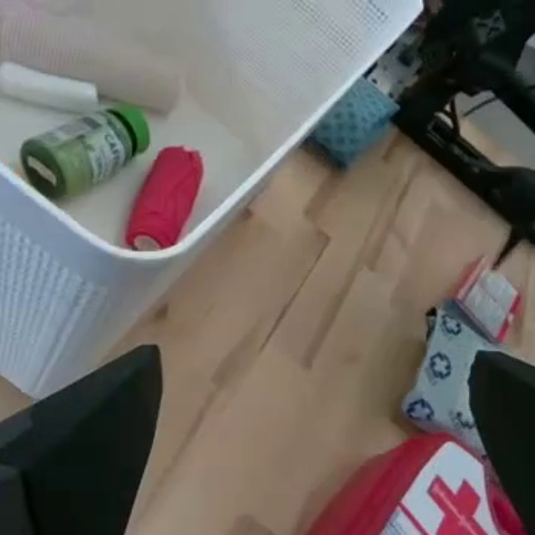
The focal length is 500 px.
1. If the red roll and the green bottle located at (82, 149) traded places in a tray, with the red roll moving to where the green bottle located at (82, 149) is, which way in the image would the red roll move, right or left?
left
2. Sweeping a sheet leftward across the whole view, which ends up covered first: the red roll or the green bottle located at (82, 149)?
the red roll
